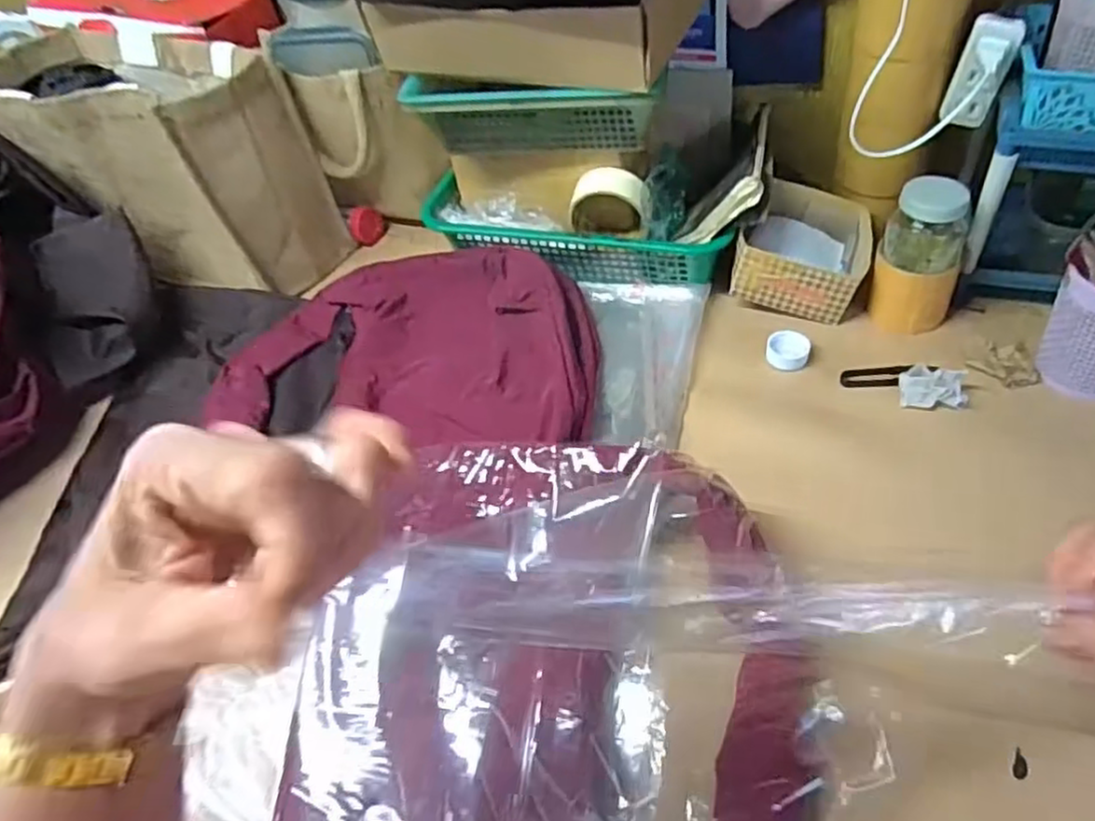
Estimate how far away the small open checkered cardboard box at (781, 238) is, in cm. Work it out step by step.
Edges: (738, 235), (869, 270)
Real size ≈ 14.6 cm
Apparent size = √((869 - 738)² + (270 - 235)²) = 136 px
Focal length ≈ 700 px
Distance = focal length × real size / apparent size = 700 × 14.6 / 136 = 75.1 cm
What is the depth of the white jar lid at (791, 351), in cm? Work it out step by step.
Edges: (765, 350), (812, 350)
Real size ≈ 4.7 cm
Apparent size = 812 - 765 = 47 px
Distance = focal length × real size / apparent size = 700 × 4.7 / 47 = 70.0 cm
